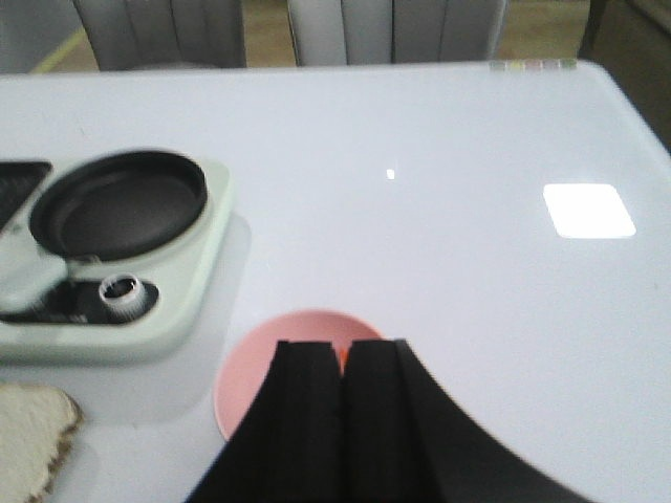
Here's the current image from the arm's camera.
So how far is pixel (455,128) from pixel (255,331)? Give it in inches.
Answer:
Close to 17.5 inches.
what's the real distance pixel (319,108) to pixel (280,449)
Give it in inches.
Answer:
Straight line: 28.7 inches.
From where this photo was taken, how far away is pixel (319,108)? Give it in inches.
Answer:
It's 30.4 inches away.
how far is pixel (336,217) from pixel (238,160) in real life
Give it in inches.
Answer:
It's about 6.8 inches.
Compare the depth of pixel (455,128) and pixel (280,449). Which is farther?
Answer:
Pixel (455,128), I'd say.
